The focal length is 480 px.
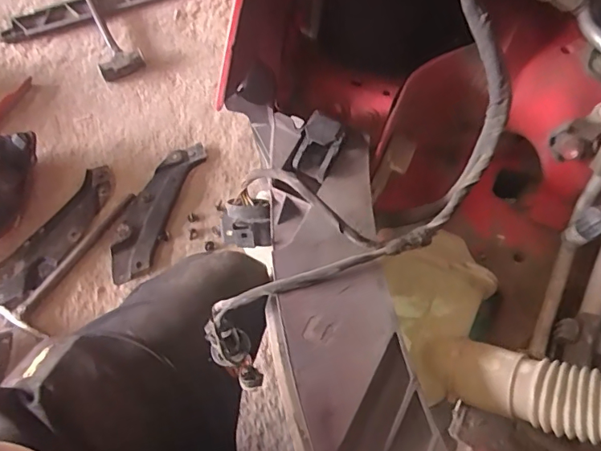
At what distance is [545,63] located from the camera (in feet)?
1.23

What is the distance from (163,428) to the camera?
20.37 inches

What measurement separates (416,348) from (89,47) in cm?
118.7

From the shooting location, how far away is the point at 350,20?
1.395ft

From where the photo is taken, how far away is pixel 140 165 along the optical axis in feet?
3.32

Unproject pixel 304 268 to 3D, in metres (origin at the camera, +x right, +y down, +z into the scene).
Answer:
(0.003, 0.028, 0.313)

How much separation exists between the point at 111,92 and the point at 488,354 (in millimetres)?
1052

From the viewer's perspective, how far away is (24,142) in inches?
37.65

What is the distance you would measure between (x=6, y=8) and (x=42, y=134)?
45.3cm

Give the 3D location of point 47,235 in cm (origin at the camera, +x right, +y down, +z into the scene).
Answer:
(-51.1, 1.9, 95.1)

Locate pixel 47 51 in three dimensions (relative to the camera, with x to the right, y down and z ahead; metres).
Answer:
(-0.647, -0.444, 1.190)

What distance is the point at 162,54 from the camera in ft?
3.87

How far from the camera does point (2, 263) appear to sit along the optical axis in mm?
914

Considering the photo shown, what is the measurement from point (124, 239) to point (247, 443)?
439 mm

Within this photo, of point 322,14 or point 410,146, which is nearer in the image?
point 410,146

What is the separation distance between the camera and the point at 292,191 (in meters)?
0.34

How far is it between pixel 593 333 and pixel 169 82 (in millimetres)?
1037

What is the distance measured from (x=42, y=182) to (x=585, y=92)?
38.85 inches

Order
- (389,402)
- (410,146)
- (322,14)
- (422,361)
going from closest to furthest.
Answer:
(389,402) → (422,361) → (410,146) → (322,14)

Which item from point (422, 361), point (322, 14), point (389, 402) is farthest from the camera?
point (322, 14)

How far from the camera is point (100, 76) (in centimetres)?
111.5

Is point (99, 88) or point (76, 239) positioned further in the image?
point (99, 88)

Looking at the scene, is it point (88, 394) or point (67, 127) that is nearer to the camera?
point (88, 394)
